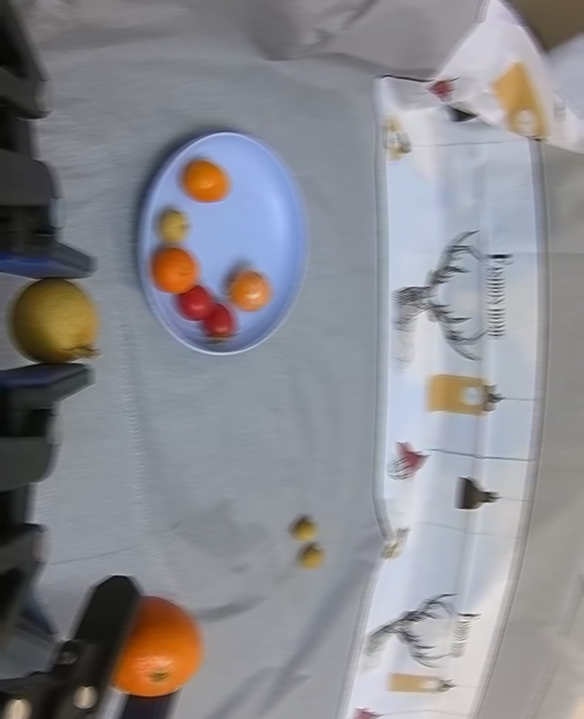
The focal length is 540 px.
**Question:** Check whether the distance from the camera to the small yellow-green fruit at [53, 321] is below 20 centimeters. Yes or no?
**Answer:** Yes

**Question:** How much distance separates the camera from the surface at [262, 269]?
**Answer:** 49.1 centimeters

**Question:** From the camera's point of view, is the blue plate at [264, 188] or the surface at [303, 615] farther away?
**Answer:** The surface at [303, 615]

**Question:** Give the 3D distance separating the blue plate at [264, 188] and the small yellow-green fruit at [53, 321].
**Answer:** 38.5 centimeters

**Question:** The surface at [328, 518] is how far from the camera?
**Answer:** 66.2 centimeters

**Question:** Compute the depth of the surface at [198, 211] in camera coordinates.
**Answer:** 42.6 centimeters

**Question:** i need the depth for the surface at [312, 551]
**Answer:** 63.8 centimeters

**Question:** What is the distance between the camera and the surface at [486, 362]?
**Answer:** 75.0 centimeters

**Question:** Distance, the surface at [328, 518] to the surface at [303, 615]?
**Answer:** 14.2 centimeters

